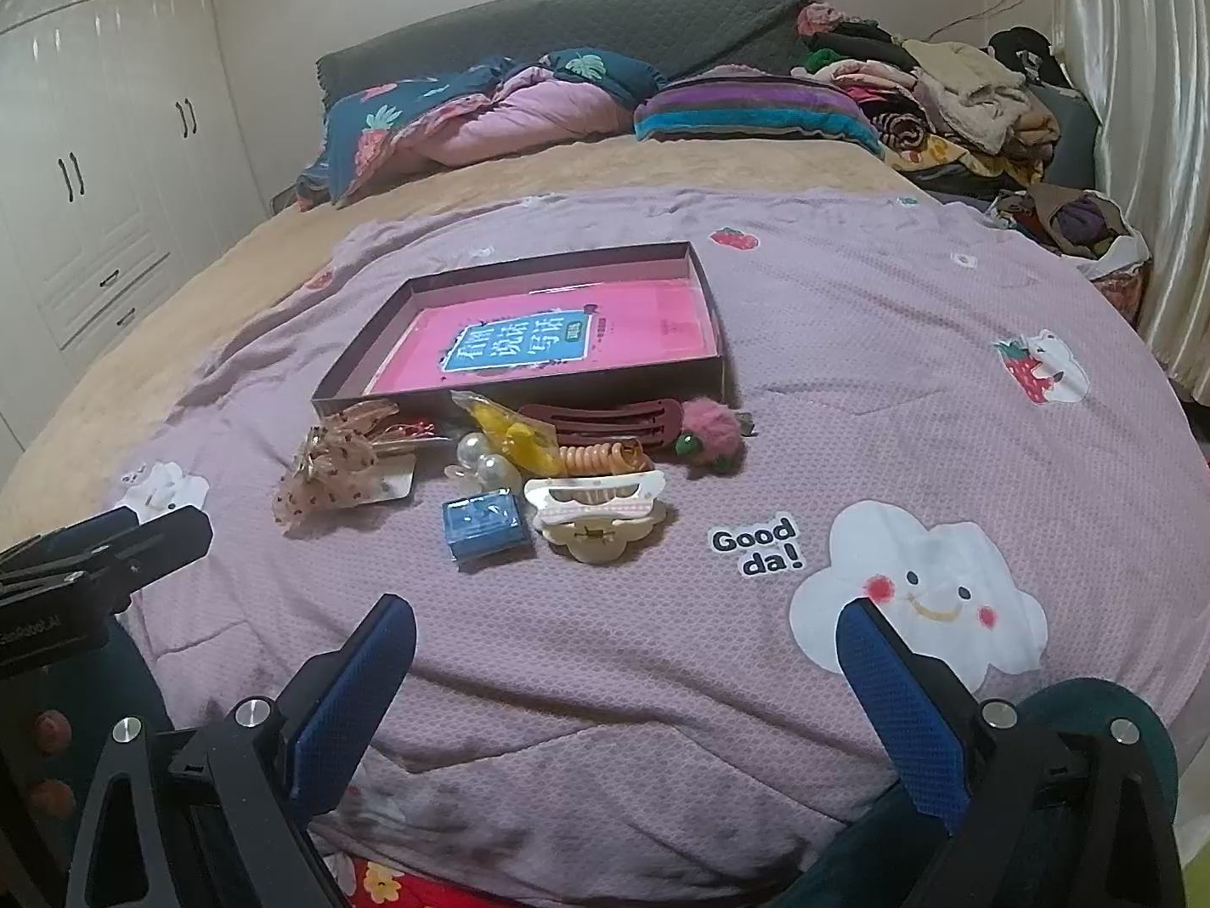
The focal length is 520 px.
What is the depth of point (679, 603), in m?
0.248
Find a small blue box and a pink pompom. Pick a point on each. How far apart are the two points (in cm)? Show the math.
Small blue box: pixel (482, 523), depth ≈ 27.1 cm
Pink pompom: pixel (713, 423), depth ≈ 29.5 cm
Offset across the image ≈ 13.8 cm
Depth offset = 29.5 - 27.1 = 2.4 cm
Total distance = √(offset across the image² + depth offset²) = √(13.8² + 2.4²) = 14.0 cm
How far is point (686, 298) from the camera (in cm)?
46.8
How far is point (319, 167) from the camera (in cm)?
128.4
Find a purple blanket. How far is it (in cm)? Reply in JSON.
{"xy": [647, 738], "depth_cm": 21.4}
